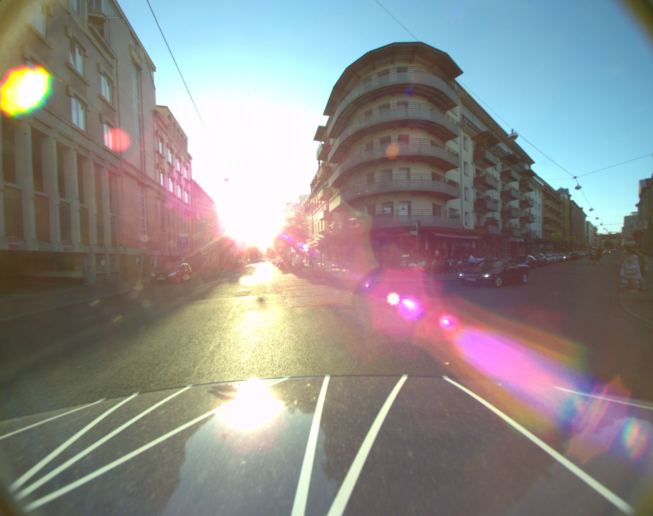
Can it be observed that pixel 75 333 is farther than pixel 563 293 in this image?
No

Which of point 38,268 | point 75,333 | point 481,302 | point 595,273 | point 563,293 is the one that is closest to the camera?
point 75,333

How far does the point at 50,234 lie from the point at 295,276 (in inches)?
608

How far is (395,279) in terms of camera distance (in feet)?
53.3

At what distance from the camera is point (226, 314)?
6807mm

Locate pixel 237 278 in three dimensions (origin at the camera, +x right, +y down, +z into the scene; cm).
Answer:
(-788, 156, 2013)

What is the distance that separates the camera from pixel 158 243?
74.8 feet

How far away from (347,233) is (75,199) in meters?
18.2

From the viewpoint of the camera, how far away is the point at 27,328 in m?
6.26

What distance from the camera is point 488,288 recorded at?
1149cm

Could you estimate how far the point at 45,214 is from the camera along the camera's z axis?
11430mm

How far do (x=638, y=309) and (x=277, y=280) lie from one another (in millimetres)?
17393

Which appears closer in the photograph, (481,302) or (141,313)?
(141,313)

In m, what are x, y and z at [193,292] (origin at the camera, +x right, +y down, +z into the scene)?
(-6.98, 1.67, 11.92)

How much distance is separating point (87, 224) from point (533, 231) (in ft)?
212

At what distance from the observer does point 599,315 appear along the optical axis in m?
6.63

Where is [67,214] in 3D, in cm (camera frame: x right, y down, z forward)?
(-1440, -256, 1267)

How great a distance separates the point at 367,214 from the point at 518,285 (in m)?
12.0

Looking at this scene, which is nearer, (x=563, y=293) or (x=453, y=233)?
(x=563, y=293)

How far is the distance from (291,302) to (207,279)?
15690mm

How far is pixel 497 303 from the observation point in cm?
819

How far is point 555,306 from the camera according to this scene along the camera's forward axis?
25.0ft

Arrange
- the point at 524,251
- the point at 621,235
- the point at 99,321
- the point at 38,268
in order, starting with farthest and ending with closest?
the point at 524,251 → the point at 621,235 → the point at 38,268 → the point at 99,321
